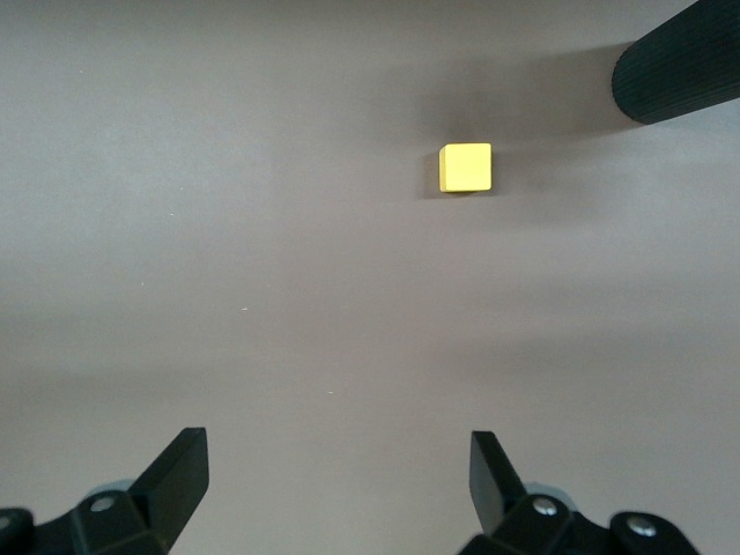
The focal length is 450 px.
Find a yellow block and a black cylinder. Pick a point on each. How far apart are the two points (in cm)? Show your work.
Yellow block: at (465, 165), depth ≈ 48.3 cm
Black cylinder: at (683, 63), depth ≈ 39.3 cm
Gap in the image plane ≈ 18.9 cm
Depth gap = 48.3 - 39.3 = 9.0 cm
Straight-line distance = √(gap in the image plane² + depth gap²) = √(18.9² + 9.0²) = 20.9 cm
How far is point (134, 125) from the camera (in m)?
0.528
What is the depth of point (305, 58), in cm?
51.6
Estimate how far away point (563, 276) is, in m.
0.553
